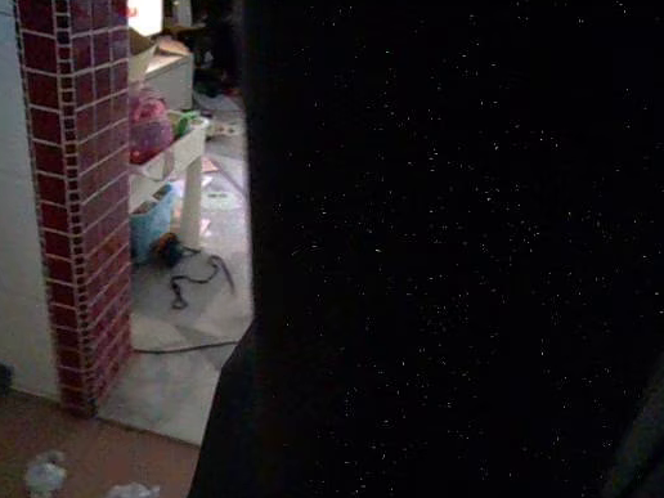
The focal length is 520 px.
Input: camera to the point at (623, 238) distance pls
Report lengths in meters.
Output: 0.057 m
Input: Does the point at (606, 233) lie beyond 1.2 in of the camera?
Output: Yes
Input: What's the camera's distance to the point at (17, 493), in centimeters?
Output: 90.5 cm
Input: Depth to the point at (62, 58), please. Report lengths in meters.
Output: 0.678 m
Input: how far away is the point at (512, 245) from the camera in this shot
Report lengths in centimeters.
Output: 5.7 cm
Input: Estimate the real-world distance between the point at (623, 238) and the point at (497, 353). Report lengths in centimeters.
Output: 1.9 cm
